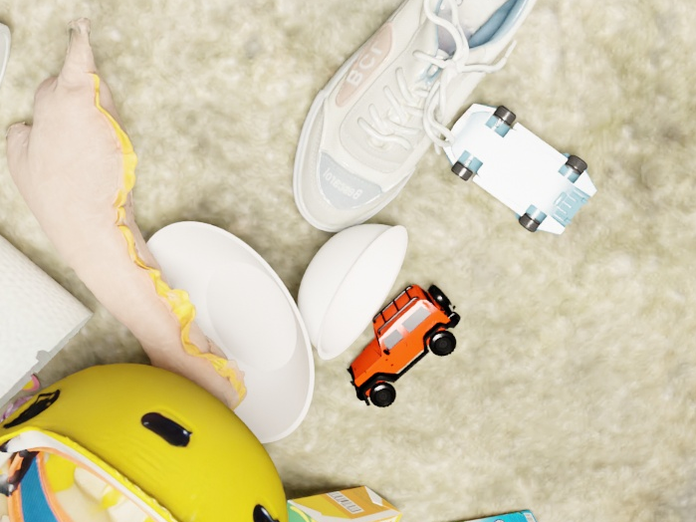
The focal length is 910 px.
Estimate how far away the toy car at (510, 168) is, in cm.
65.8
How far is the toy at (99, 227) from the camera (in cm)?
63.0
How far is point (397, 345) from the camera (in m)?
0.67
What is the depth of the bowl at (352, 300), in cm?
66.2
